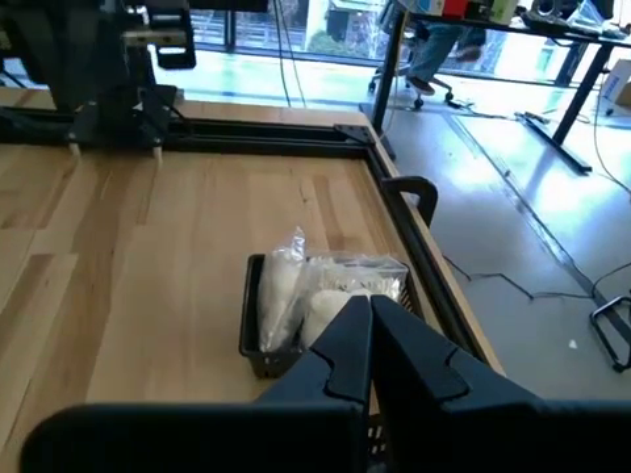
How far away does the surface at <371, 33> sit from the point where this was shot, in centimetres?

339.0cm.

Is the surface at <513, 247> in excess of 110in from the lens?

Nope.

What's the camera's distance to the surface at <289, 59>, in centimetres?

347.4cm.

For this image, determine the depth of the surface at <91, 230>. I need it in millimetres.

482mm.

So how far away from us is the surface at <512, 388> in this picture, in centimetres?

6.0cm.

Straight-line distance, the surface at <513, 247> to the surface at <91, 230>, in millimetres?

1928mm.

